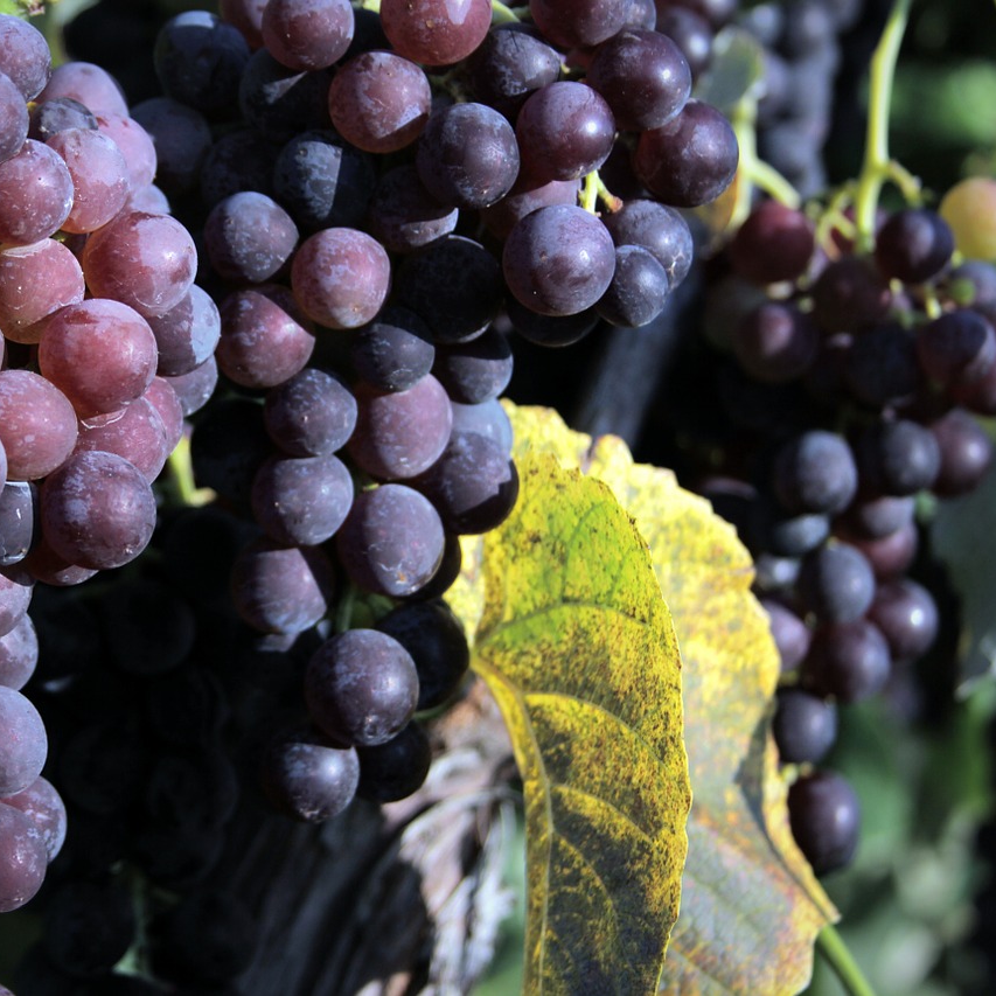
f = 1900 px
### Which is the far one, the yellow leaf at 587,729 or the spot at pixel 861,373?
The spot at pixel 861,373 is further away.

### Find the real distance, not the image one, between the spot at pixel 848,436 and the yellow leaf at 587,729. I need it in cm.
roughly 11 cm

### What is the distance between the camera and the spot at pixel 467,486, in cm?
That's 29 cm.

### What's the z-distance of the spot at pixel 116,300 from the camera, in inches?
About 10 in from the camera.

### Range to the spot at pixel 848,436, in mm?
It's 369 mm away.

